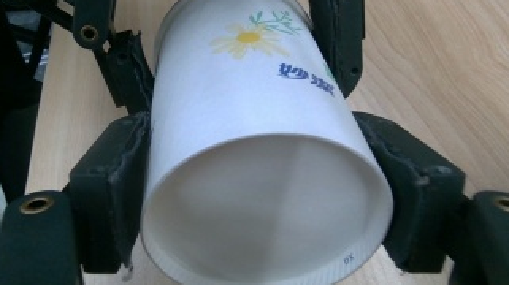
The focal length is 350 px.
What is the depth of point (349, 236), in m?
0.07
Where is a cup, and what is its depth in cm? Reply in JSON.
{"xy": [267, 206], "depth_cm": 7.0}
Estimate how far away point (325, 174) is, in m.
0.07
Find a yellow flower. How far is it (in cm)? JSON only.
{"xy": [251, 37], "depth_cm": 8.2}
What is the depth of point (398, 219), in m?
0.07
